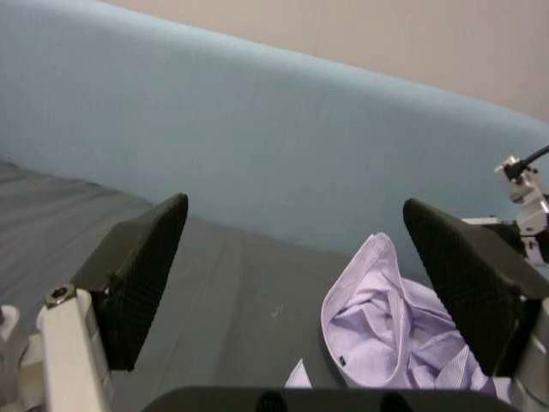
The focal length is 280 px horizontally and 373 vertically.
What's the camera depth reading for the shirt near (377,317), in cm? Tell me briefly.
Roughly 46.5 centimetres.
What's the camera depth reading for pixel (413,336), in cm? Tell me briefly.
Roughly 44.1 centimetres.
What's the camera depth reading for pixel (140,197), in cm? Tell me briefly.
Roughly 77.7 centimetres.
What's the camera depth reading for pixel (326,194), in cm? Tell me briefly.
Roughly 76.4 centimetres.
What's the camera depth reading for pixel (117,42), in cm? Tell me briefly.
Roughly 70.6 centimetres.
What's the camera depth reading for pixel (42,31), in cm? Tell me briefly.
Roughly 71.4 centimetres.
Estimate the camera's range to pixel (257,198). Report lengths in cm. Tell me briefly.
Somewhere near 78.4 centimetres.
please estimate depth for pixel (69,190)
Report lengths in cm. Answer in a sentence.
Its depth is about 68.4 centimetres.
